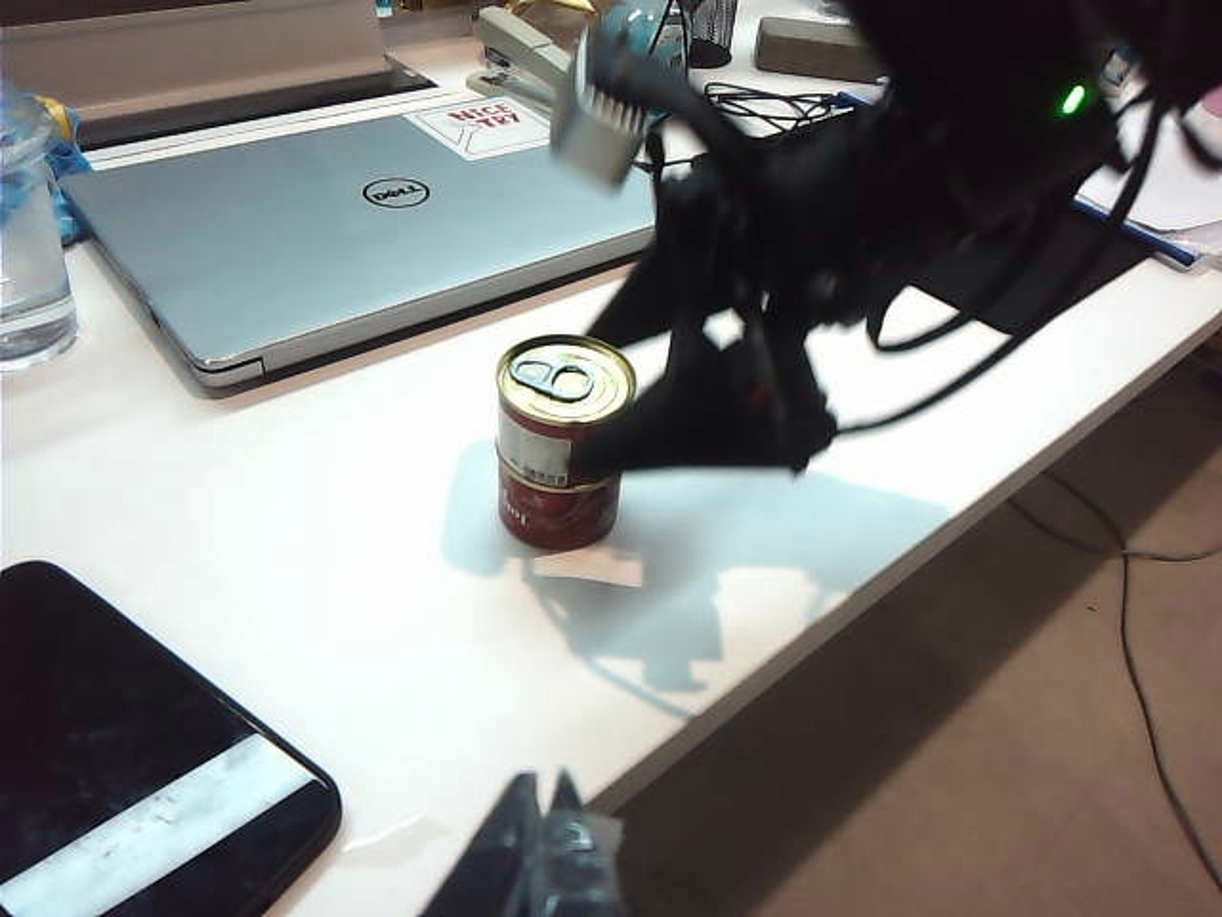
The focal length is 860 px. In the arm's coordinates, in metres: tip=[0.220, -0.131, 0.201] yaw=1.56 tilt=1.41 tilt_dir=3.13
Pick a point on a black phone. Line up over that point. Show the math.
Black phone: at (115, 767)
Going straight down, the gripper lands: below the image
Error right in the image ≈ -0.144 m
Error up in the image ≈ 0.099 m
Image right, in the arm's axes = (cos(yaw), sin(yaw)) = (cos(1.56), sin(1.56)) = (0.011, 1.000)
Image up, in the arm's axes = (-sin(yaw), cos(yaw)) = (-1.000, 0.011)
Move = error right × image right + error up × image up = -0.144 × (0.011, 1.000) + 0.099 × (-1.000, 0.011) = (-0.101, -0.143) m
New position = tip + move = (0.220, -0.131) + (-0.101, -0.143) = (0.119, -0.274) m
Length of the move = √((-0.101)² + (-0.143)²) = 0.175 m
Lined up before the move (within 0.02 m)? 0.175 ≥ 0.02, so no
